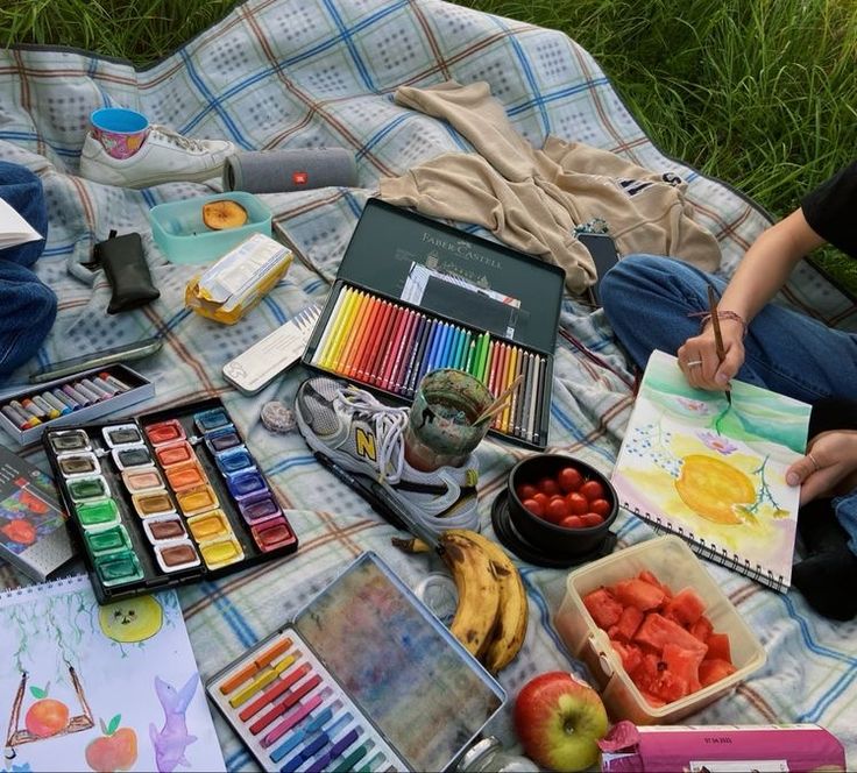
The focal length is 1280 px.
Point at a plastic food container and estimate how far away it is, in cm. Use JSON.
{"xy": [610, 664], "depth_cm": 122.3}
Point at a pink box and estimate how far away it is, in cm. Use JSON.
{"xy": [720, 749], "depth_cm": 116.3}
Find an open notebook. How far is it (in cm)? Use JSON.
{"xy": [716, 469], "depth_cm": 151.3}
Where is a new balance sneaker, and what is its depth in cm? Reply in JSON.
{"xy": [383, 455], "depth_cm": 134.8}
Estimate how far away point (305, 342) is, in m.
1.542
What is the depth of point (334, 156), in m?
1.865
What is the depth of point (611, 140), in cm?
212.6
